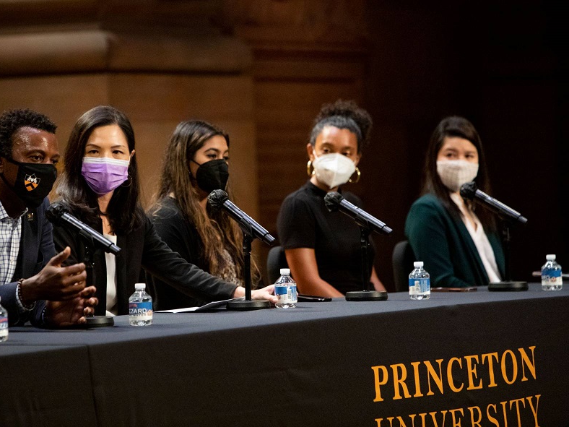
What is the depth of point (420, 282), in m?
7.85
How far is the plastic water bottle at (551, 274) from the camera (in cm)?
853.1
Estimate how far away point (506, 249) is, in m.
8.61
